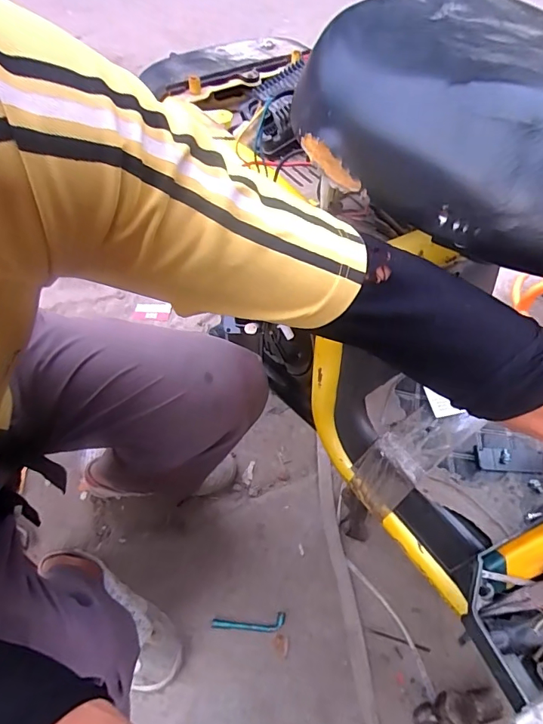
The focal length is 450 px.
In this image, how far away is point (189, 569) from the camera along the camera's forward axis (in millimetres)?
776

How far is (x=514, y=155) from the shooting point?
0.275 meters

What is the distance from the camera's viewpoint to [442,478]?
0.492 meters

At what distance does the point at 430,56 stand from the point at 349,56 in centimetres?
5.8

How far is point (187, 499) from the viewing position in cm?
84.7

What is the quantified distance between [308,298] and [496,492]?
1.143 feet

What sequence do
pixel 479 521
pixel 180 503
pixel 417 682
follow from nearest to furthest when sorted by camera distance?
1. pixel 479 521
2. pixel 417 682
3. pixel 180 503

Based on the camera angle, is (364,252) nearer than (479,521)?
Yes

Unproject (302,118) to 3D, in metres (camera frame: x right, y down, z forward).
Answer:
(0.024, -0.190, 0.337)

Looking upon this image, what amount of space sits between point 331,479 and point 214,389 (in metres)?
0.476

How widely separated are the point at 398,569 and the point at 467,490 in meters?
0.380

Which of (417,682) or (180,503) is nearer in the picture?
(417,682)

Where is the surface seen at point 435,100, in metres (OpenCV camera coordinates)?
(0.111, -0.178, 0.294)

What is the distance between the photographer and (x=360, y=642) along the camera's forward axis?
28.14 inches

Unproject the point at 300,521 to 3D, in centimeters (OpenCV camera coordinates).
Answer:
(5.4, 28.9, 82.4)

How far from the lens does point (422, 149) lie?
0.979 feet

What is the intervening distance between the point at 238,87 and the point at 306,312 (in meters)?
0.457

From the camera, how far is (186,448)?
0.525 meters

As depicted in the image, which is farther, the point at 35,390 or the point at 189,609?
the point at 189,609

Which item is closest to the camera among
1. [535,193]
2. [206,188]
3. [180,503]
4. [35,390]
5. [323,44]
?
[206,188]

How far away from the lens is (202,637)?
71.9 cm

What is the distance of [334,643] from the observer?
712 millimetres

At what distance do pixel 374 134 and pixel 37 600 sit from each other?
1.529ft
